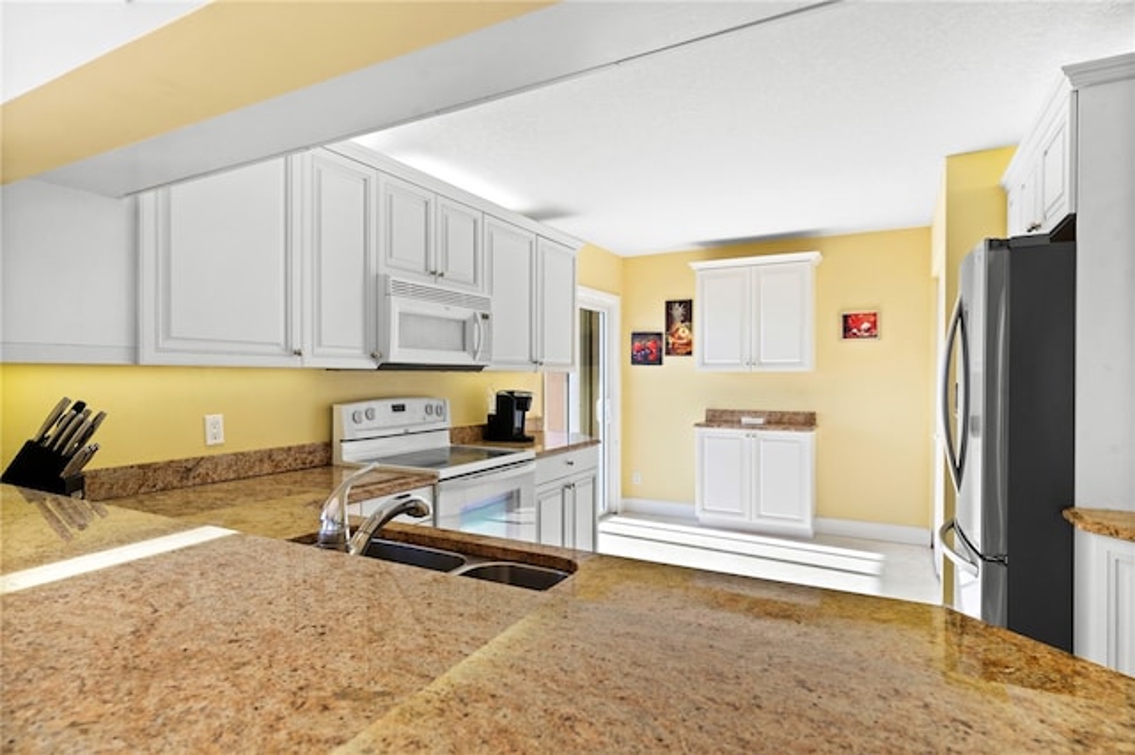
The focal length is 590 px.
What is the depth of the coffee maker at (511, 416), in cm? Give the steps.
Edge pixels: (508, 390), (508, 442)
Physical span ≈ 32.4 cm
Span in the image = 442 - 390 = 52 px
Distance from the camera = focal length × physical span / span in the image = 590 × 32.4 / 52 = 367.6 cm
